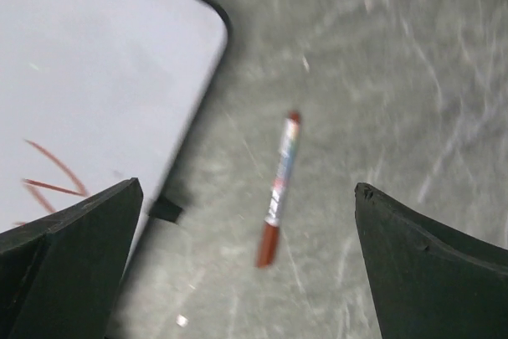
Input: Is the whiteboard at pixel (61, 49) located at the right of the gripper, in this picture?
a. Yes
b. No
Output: b
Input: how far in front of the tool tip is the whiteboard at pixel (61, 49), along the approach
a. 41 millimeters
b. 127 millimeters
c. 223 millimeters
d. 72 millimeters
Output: b
